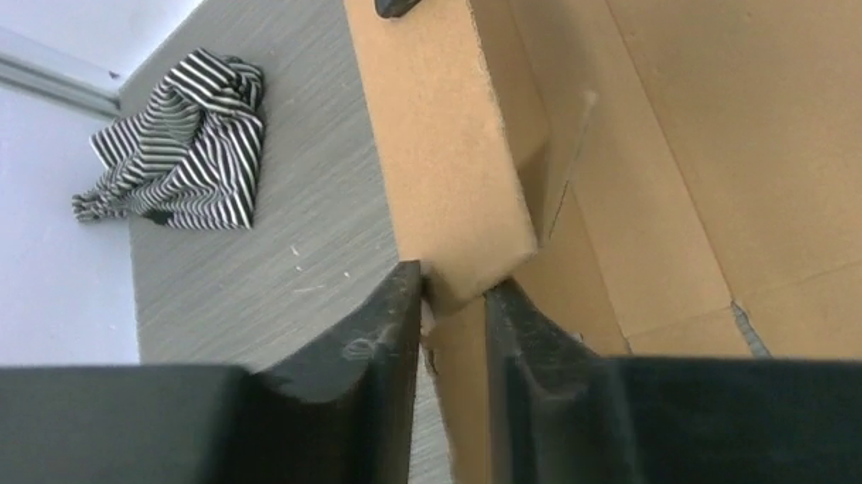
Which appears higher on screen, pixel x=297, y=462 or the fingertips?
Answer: The fingertips.
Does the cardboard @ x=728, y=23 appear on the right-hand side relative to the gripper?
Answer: Yep.
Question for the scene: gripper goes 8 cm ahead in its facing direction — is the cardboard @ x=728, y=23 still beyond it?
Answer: Yep.
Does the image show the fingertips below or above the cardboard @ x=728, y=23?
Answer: Below.
